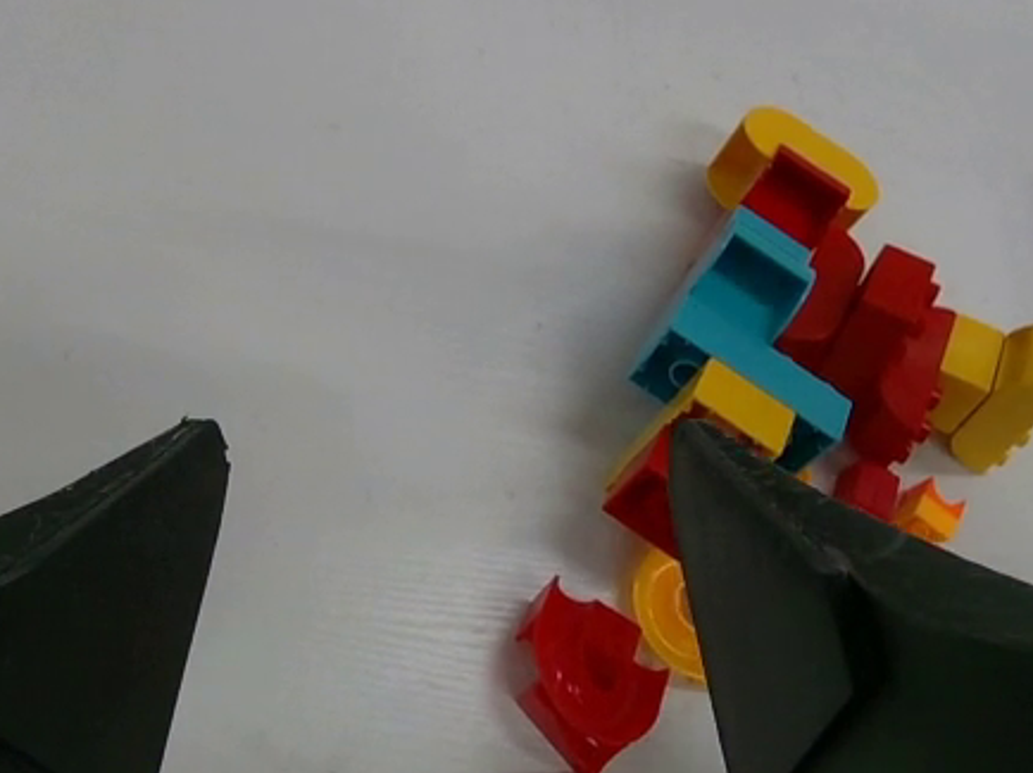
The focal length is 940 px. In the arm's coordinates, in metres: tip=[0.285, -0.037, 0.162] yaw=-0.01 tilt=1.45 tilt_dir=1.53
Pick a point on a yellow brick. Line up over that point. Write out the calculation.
Yellow brick: at (969, 369)
Spot straight below the gripper: (328, 659)
Gap right in the image: about 0.222 m
Gap up in the image: about 0.105 m
Image right, in the arm's axes = (cos(yaw), sin(yaw)) = (cos(-0.01), sin(-0.01)) = (1.000, -0.010)
Image up, in the arm's axes = (-sin(yaw), cos(yaw)) = (0.010, 1.000)
Move = gap right * image right + gap up * image up = 0.222 * (1.000, -0.010) + 0.105 * (0.010, 1.000) = (0.223, 0.103) m
Goal = tip + move = (0.285, -0.037) + (0.223, 0.103) = (0.508, 0.066) m
Length of the move = sqrt(0.223^2 + 0.103^2) = 0.246 m
Lined up before the move (within 0.02 m)? 0.246 >= 0.02, so no
